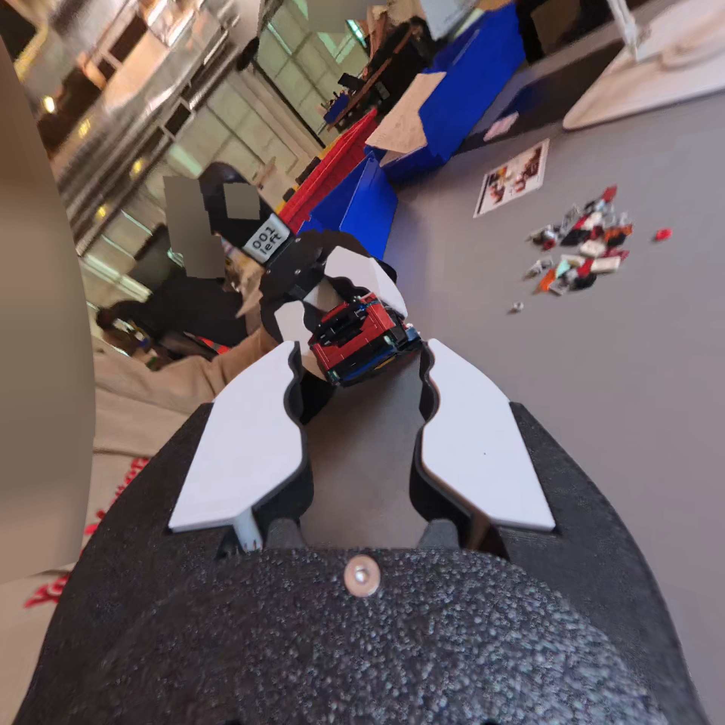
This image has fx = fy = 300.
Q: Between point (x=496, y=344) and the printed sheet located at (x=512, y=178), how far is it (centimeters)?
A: about 26.5 centimeters
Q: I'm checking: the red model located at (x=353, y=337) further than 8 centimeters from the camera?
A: yes
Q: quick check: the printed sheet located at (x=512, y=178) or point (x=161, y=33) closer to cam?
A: the printed sheet located at (x=512, y=178)
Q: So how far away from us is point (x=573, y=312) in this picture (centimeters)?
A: about 23.1 centimeters
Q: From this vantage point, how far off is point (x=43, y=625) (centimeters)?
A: about 16.7 centimeters
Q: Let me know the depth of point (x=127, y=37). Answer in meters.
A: about 4.004 meters
